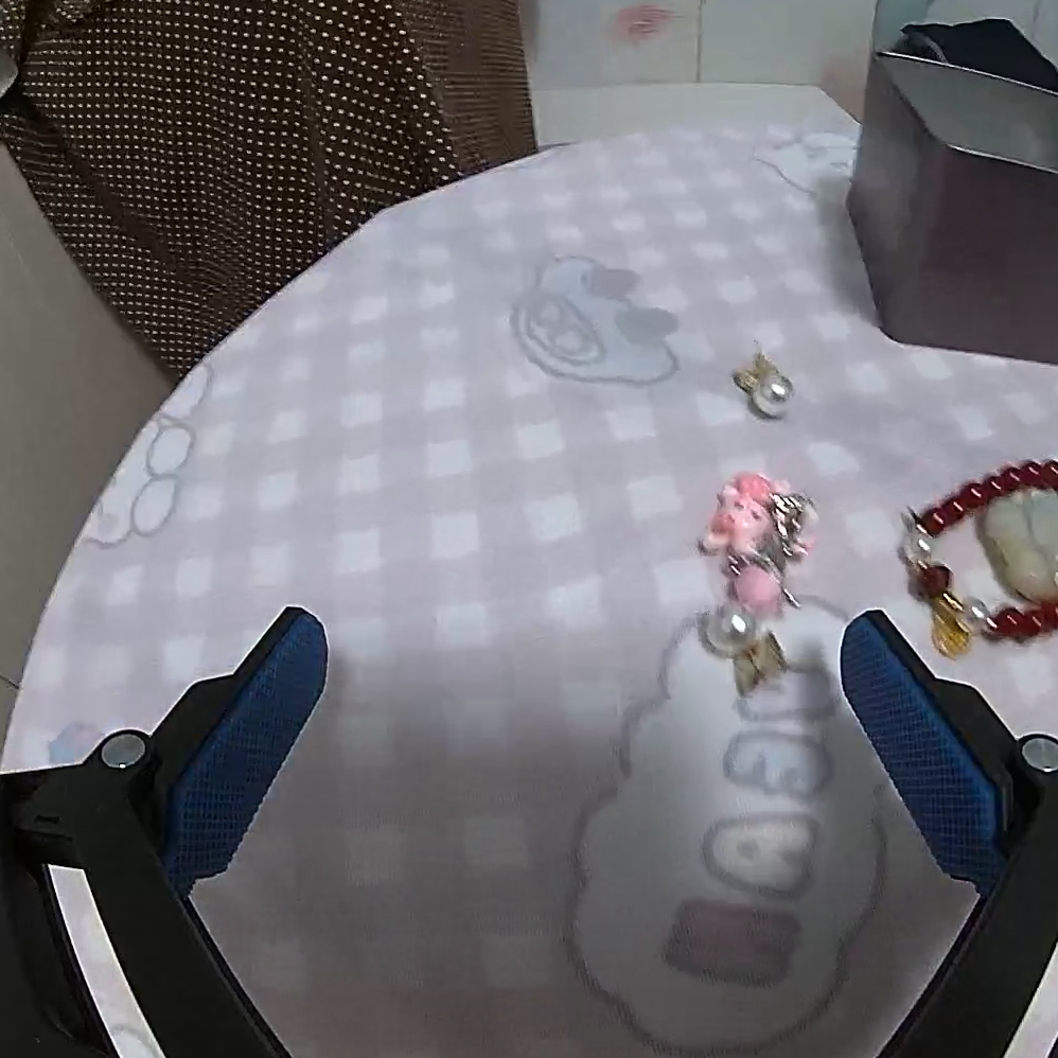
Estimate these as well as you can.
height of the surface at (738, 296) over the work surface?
~0.000 metres.
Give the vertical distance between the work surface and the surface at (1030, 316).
~0.018 metres.
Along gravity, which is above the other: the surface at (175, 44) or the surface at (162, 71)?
The surface at (175, 44).
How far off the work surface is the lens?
~0.128 metres.
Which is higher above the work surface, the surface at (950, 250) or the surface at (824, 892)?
The surface at (950, 250).
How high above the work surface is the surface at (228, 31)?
~0.051 metres.
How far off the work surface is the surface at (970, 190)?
~0.056 metres.
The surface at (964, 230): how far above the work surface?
~0.043 metres.
